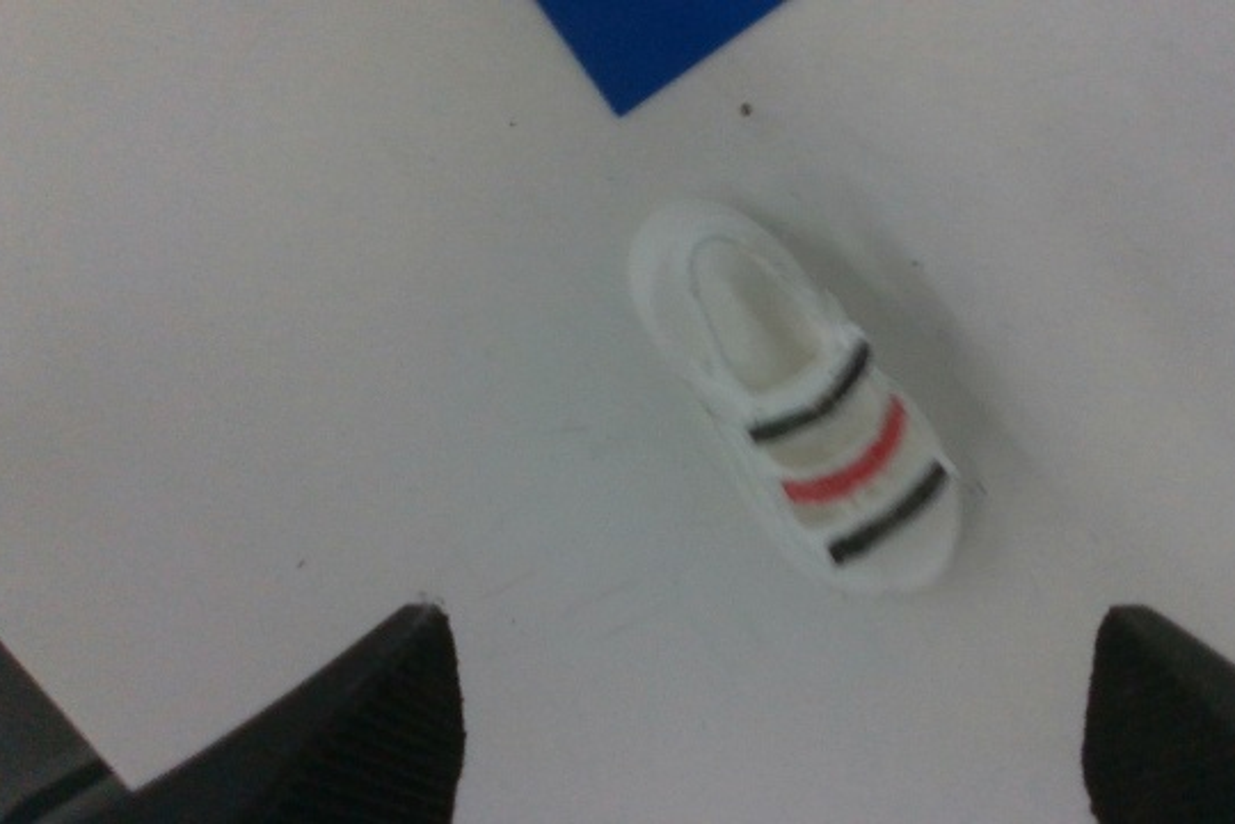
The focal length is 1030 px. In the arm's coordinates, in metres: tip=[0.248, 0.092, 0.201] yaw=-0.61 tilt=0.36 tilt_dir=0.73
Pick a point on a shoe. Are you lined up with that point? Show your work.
Shoe: at (799, 426)
Where the gripper would land: (686, 512)
Gap right in the picture ≈ 0.028 m
Gap up in the picture ≈ 0.028 m
Picture right, in the arm's axes = (cos(yaw), sin(yaw)) = (cos(-0.61), sin(-0.61)) = (0.820, -0.573)
Picture up, in the arm's axes = (-sin(yaw), cos(yaw)) = (0.573, 0.820)
Move = gap right × picture right + gap up × picture up = 0.028 × (0.820, -0.573) + 0.028 × (0.573, 0.820) = (0.039, 0.007) m
Target = tip + move = (0.248, 0.092) + (0.039, 0.007) = (0.287, 0.099) m
Length of the move = √(0.039² + 0.007²) = 0.040 m
Lined up (within 0.02 m)? 0.040 ≥ 0.02, so no
